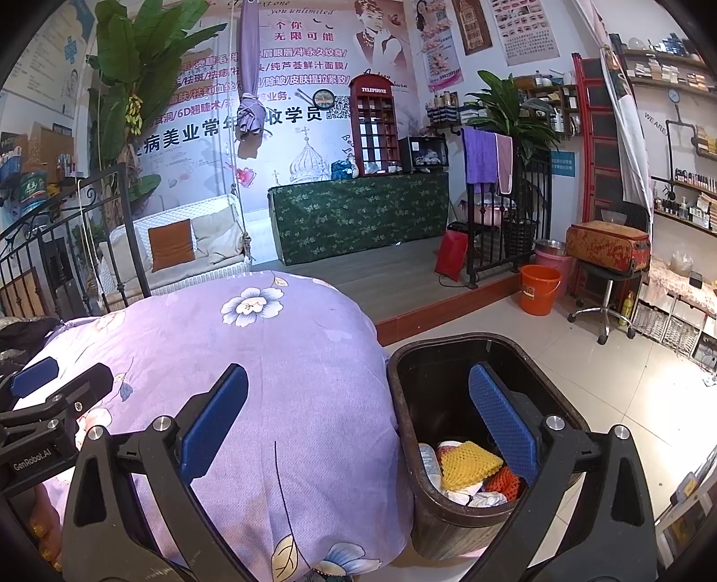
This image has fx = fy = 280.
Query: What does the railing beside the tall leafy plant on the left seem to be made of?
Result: It seems to be made of dark metal.
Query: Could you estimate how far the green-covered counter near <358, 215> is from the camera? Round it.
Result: 2.6 metres
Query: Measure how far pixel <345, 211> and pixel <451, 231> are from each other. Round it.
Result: 1.1 metres
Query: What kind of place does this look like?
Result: It looks like the inside of a beauty salon, with cosmetic posters on the walls and shelves of bottles.
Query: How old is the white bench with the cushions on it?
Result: I can't tell the bench's age from a photo.
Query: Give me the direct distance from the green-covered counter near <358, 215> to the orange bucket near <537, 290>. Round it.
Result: 1.8 metres
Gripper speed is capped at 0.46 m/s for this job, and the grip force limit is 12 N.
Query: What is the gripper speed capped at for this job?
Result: The gripper speed is capped at 0.46 m/s.
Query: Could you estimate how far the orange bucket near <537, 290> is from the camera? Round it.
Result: 1.5 metres
